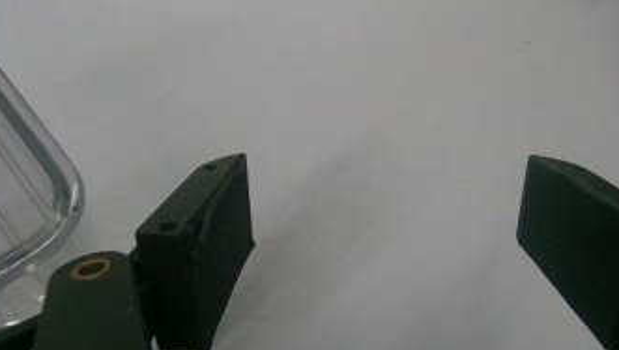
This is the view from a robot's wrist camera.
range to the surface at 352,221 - 150 mm
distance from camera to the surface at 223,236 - 83 mm
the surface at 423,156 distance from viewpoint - 169 mm
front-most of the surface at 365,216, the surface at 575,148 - the surface at 365,216
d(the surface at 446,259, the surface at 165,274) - 113 mm
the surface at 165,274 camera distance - 69 mm
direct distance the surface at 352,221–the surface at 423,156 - 45 mm
